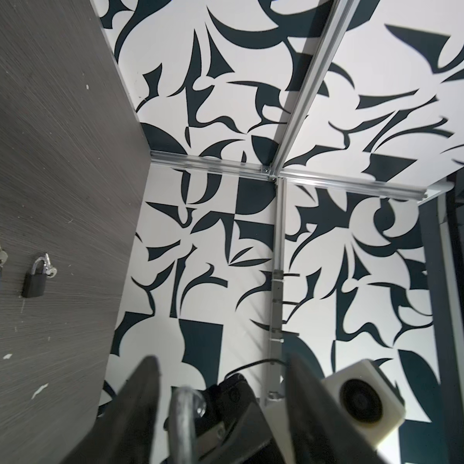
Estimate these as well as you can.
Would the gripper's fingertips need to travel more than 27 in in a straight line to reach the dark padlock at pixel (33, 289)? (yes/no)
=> No
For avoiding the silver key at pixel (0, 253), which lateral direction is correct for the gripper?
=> Right
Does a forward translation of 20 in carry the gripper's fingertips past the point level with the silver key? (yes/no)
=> Yes
